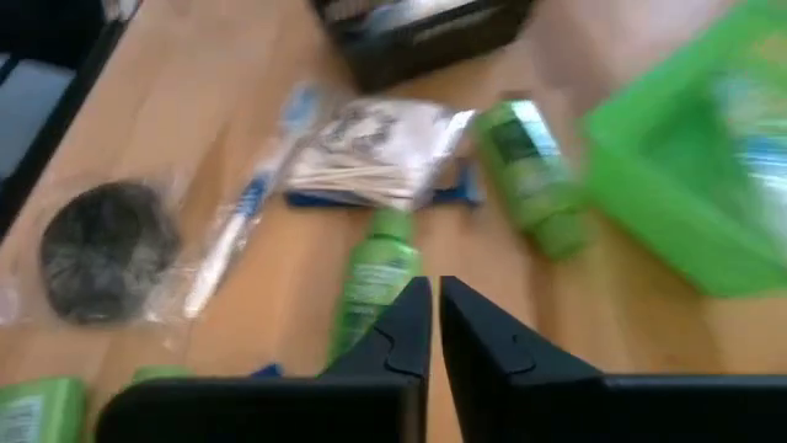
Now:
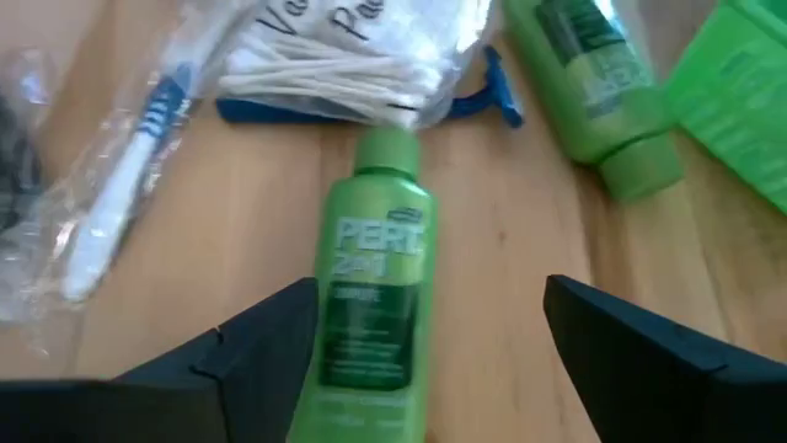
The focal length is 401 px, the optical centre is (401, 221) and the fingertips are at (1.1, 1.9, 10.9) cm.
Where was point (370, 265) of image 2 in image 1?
[372, 292]
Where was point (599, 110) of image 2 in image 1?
[527, 196]
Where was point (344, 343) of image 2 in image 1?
[351, 338]
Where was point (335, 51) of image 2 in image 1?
[358, 162]
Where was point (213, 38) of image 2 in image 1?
[284, 155]
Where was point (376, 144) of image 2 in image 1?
[382, 220]
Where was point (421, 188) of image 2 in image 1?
[408, 247]
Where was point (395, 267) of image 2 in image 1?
[387, 294]
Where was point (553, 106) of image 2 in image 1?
[501, 194]
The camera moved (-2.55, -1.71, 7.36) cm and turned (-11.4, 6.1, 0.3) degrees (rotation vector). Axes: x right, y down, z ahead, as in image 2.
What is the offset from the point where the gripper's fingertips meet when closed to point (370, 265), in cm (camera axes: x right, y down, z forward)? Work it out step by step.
Same point in image 1: (372, 292)
Lens distortion: small
Without the rotation = (372, 292) rotated by (11.4, -6.1, -0.3) degrees = (329, 212)
Parallax in y = 212 - 265 = -53 px
Pixels from centre = 212 - 221 = -9 px
Depth = (focal length * move down - pixels from centre * move ahead) / parallax = (401 * (-1.71) - (-9) * 7.36) / (-53) = (-685.71 - (-66.24)) / (-53) = -619.47 / (-53) = 11.7 cm
Right of the camera = (x - centre x) * depth / focal length = (370 - 401) * 11.7 / 401 = -0.9 cm
Down from the camera = (y - centre y) * depth / focal length = (265 - 221) * 11.7 / 401 = 1.3 cm
Offset = (right, down, depth) - fingertips = (-0.9, 1.3, 11.7) - (1.1, 1.9, 10.9) = (-2.0, -0.6, 0.8) cm
Would the fingertips close on that exact spot? maybe
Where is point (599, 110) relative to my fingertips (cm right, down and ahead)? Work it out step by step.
Same point in image 1: (527, 196)
Lens distortion: small
Without the rotation = (527, 196) rotated by (11.4, -6.1, -0.3) degrees = (484, 115)
Parallax in x = 484 - 599 = -115 px
Pixels from centre = 484 - 401 = 83 px
Depth = (focal length * move right - pixels from centre * move ahead) / parallax = (401 * (-2.55) - 83 * 7.36) / (-115) = (-1022.55 - 610.88) / (-115) = -1633.43 / (-115) = 14.2 cm
Right of the camera = (x - centre x) * depth / focal length = (599 - 401) * 14.2 / 401 = 7.0 cm
Down from the camera = (y - centre y) * depth / focal length = (110 - 221) * 14.2 / 401 = -3.9 cm
Offset = (right, down, depth) - fingertips = (7.0, -3.9, 14.2) - (1.1, 1.9, 10.9) = (5.9, -5.8, 3.3) cm
Would the fingertips close on that exact spot? no
